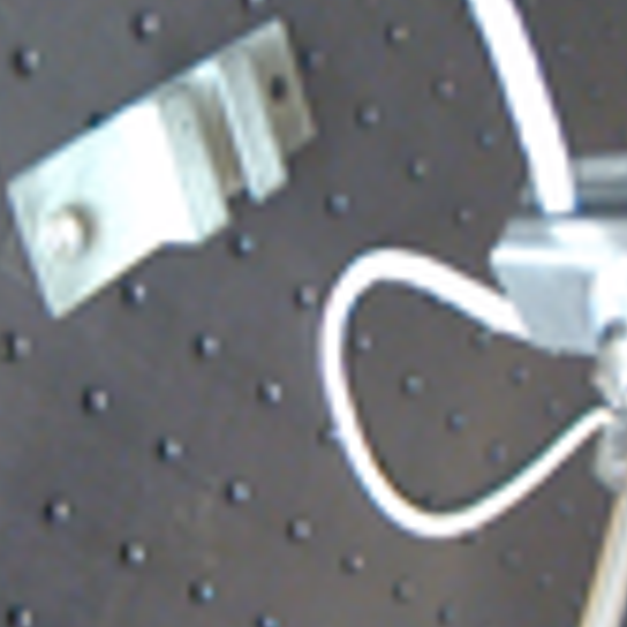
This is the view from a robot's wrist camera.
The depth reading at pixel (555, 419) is 31.2 centimeters.
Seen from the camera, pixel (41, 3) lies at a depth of 19.6 centimeters.
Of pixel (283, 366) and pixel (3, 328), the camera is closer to pixel (3, 328).
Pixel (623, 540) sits 34.9 centimeters from the camera.
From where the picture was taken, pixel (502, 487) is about 29.7 centimeters away.
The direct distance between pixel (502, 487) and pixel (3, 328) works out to 18.7 centimeters.
